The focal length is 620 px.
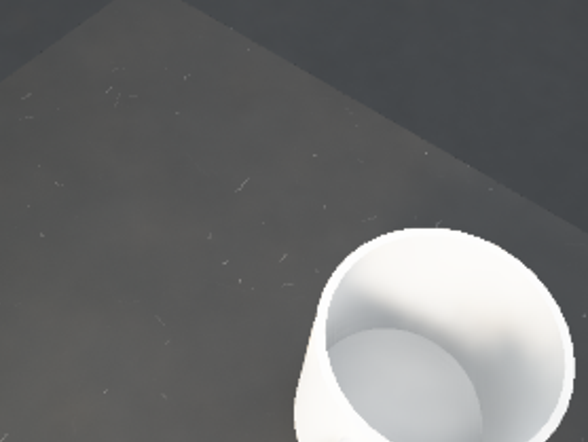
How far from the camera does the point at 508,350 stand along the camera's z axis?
22.9 centimetres

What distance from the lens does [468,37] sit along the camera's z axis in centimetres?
169.7

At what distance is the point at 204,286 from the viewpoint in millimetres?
284

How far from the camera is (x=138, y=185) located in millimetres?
313

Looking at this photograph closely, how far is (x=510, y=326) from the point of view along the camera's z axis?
0.22 m

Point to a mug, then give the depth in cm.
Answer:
[424,375], 26.3 cm
